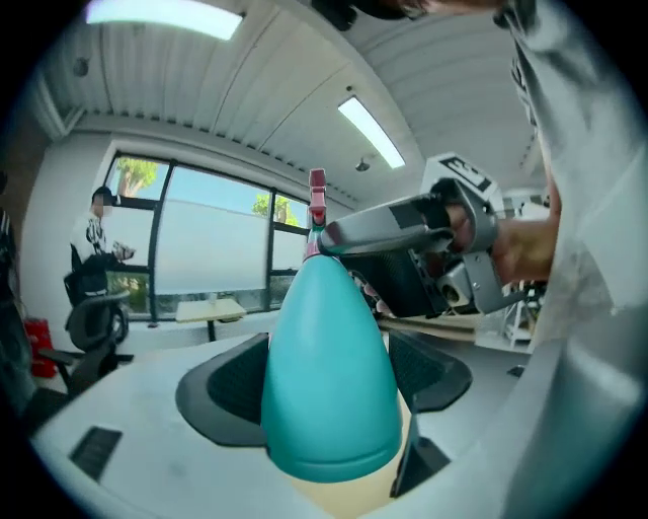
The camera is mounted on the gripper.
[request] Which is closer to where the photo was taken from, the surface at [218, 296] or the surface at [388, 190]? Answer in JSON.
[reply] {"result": "surface at [218, 296]"}
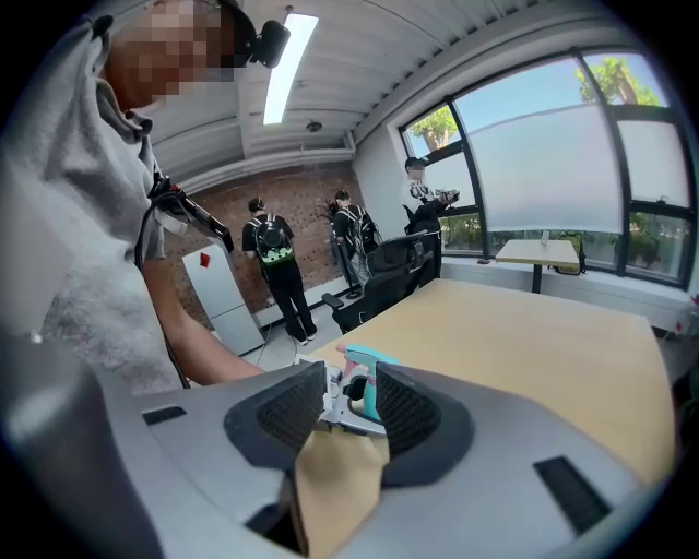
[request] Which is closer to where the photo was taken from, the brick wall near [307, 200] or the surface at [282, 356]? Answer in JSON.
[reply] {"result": "surface at [282, 356]"}
